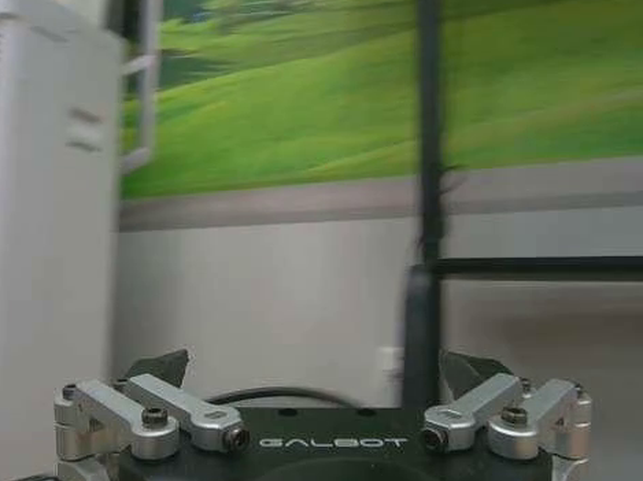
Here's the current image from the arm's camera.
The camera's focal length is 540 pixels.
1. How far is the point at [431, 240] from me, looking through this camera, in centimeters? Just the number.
89.6
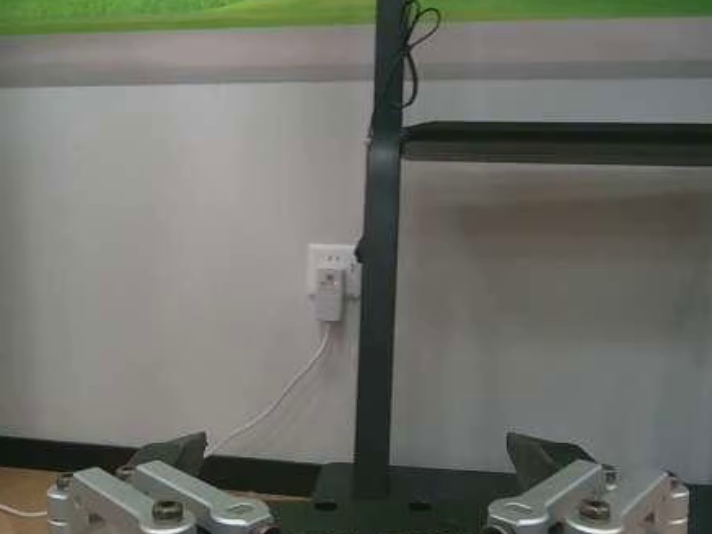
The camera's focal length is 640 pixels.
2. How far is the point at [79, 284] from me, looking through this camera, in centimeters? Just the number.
108.5
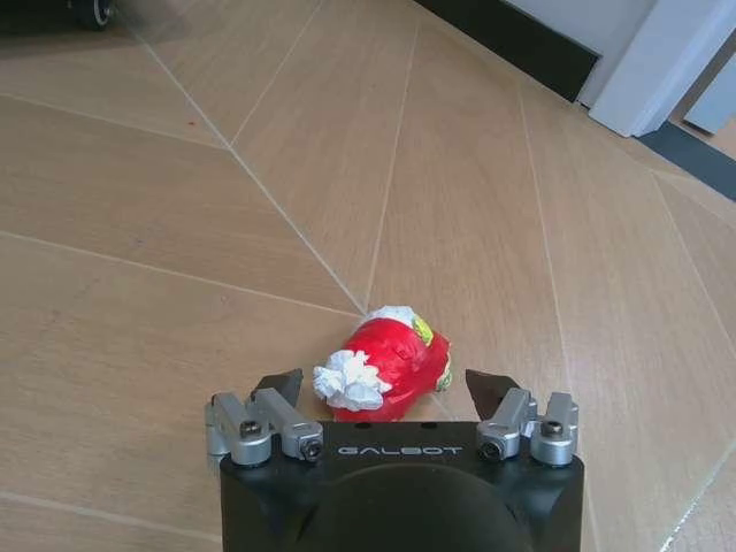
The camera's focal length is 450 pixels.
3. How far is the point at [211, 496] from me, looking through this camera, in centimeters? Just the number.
21.7
